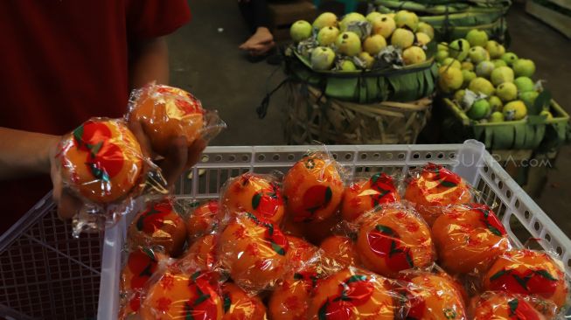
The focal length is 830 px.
How far away from the viewer does the woven bamboo basket located at (351, 119) sit?
(A) 1.36 meters (B) 4.65 meters (C) 8.62 meters (D) 2.51 meters
Answer: D
